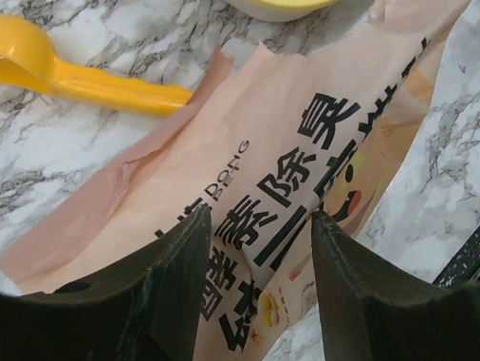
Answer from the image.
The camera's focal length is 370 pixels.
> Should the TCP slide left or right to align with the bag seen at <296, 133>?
Right, as far as I can tell.
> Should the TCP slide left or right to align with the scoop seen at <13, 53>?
Left, as far as I can tell.
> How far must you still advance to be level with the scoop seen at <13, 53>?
Close to 14 centimeters.
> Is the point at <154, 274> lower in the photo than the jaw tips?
Yes.
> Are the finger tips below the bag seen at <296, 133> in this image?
Yes.
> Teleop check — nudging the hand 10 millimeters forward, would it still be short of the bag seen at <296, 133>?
yes
